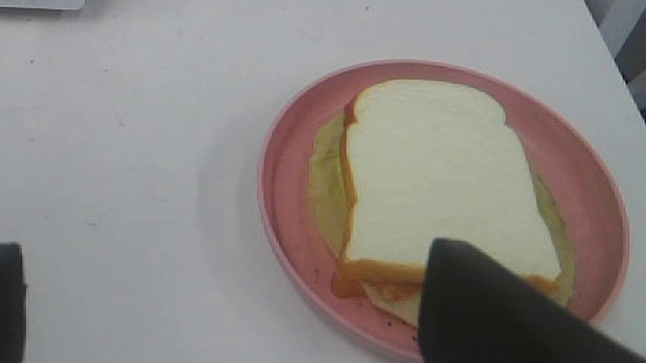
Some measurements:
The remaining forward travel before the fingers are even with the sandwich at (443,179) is 24 centimetres.
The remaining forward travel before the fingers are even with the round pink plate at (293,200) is 27 centimetres.
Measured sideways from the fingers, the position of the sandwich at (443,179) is 13 centimetres to the right.
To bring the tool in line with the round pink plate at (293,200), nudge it right.
